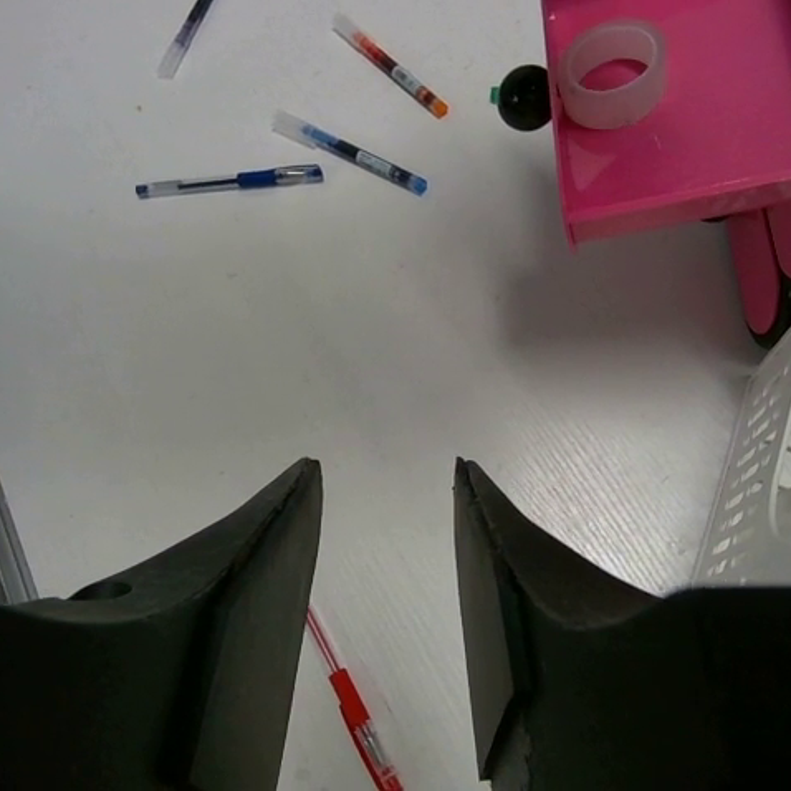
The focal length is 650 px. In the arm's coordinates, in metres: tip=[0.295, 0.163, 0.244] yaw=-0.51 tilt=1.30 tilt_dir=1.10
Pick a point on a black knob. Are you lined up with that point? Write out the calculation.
Black knob: at (522, 96)
Where the gripper would land if lowered vertically: (457, 598)
Error right in the picture ≈ 0.045 m
Error up in the picture ≈ 0.220 m
Picture right, in the arm's axes = (cos(yaw), sin(yaw)) = (cos(-0.51), sin(-0.51)) = (0.873, -0.488)
Picture up, in the arm's axes = (-sin(yaw), cos(yaw)) = (0.488, 0.873)
Move = error right × picture right + error up × picture up = 0.045 × (0.873, -0.488) + 0.220 × (0.488, 0.873) = (0.147, 0.170) m
Goal = tip + move = (0.295, 0.163) + (0.147, 0.170) = (0.442, 0.333) m
Length of the move = √(0.147² + 0.170²) = 0.225 m
Lined up (within 0.02 m)? 0.225 ≥ 0.02, so no
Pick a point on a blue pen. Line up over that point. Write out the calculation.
Blue pen: at (290, 128)
Where the gripper would land if lowered vertically: (457, 598)
Error right in the picture ≈ -0.123 m
Error up in the picture ≈ 0.352 m
Picture right, in the arm's axes = (cos(yaw), sin(yaw)) = (cos(-0.51), sin(-0.51)) = (0.873, -0.488)
Picture up, in the arm's axes = (-sin(yaw), cos(yaw)) = (0.488, 0.873)
Move = error right × picture right + error up × picture up = -0.123 × (0.873, -0.488) + 0.352 × (0.488, 0.873) = (0.064, 0.367) m
Goal = tip + move = (0.295, 0.163) + (0.064, 0.367) = (0.359, 0.530) m
Length of the move = √(0.064² + 0.367²) = 0.373 m
Already lined up (within 0.02 m)? 0.373 ≥ 0.02, so no
